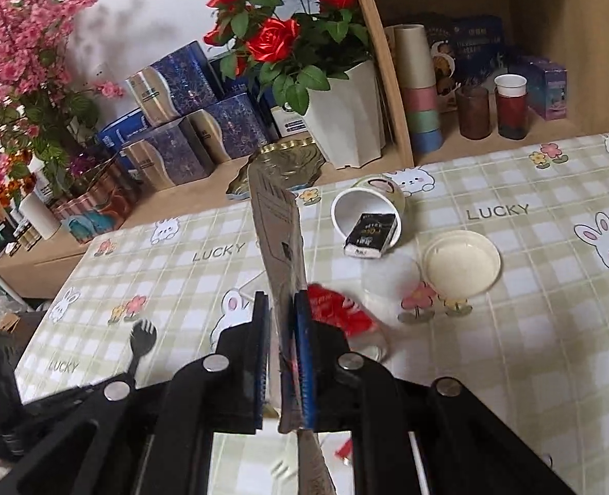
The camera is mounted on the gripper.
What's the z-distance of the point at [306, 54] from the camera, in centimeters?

~40.4 centimeters.

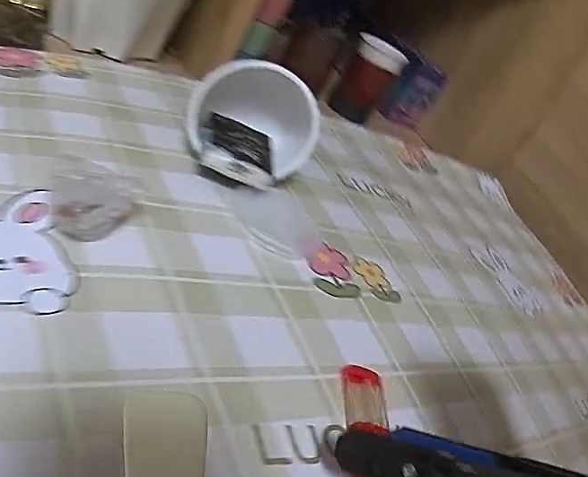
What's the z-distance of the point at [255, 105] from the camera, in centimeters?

~39.0 centimeters.

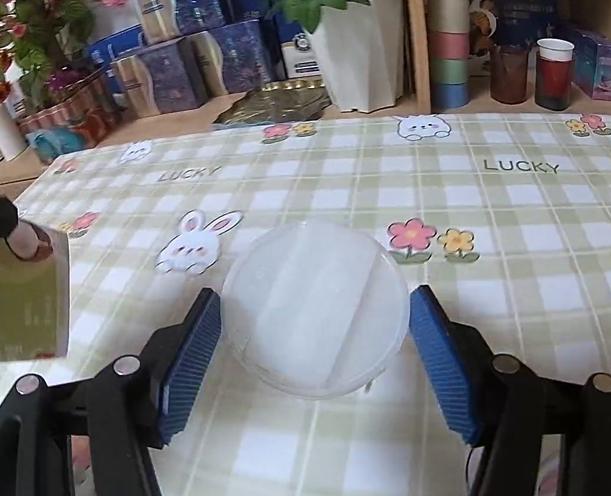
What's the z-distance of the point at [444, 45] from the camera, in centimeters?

~45.3 centimeters.

